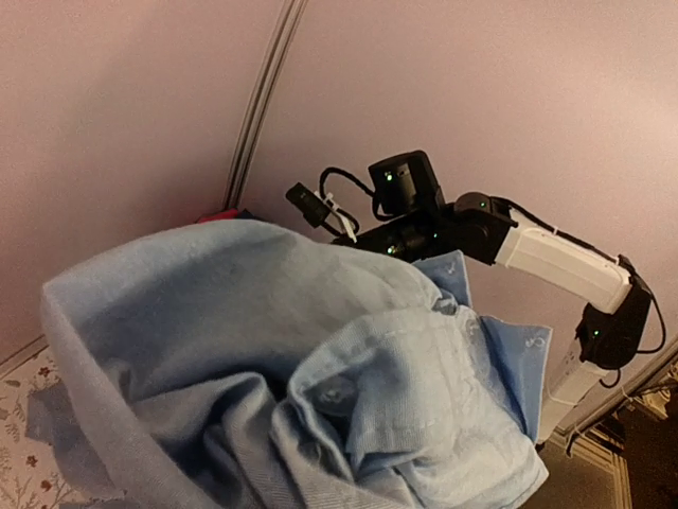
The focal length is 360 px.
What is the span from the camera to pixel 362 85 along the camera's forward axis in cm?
61.3

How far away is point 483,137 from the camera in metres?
0.564

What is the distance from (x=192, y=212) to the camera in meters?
0.717

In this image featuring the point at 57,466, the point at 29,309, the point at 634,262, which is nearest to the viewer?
the point at 57,466

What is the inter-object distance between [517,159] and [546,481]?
66.8 centimetres

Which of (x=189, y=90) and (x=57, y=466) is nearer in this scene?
(x=57, y=466)

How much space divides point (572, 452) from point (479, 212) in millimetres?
750

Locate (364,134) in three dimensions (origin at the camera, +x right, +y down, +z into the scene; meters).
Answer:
(0.054, -0.216, 0.651)

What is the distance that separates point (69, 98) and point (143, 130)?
0.150 m

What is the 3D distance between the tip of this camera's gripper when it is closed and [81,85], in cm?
45.9

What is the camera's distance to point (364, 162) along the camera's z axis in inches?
26.52

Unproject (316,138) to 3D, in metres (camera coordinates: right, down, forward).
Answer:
(-0.039, -0.221, 0.694)

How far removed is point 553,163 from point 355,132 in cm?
36.5

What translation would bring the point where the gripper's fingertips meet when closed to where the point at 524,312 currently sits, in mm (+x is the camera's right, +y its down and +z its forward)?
(380, 74, 558)

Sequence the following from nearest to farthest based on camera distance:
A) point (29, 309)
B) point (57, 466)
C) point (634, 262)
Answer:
1. point (57, 466)
2. point (29, 309)
3. point (634, 262)

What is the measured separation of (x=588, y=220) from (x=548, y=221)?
0.256 feet

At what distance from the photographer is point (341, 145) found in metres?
0.679

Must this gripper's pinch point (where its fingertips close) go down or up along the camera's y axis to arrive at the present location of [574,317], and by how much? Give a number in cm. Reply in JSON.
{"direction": "down", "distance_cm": 8.4}

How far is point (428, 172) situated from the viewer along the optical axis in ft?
1.271

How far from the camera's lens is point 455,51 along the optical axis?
523 mm

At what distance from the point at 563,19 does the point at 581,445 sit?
37.34 inches

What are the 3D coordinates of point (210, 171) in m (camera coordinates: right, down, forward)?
(-0.256, -0.160, 0.695)

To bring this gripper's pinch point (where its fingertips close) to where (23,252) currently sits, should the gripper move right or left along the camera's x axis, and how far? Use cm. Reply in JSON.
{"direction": "left", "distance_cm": 42.1}

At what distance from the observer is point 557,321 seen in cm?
62.6

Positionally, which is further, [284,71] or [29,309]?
[284,71]

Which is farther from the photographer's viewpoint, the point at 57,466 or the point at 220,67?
the point at 220,67

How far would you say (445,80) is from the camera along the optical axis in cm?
55.0
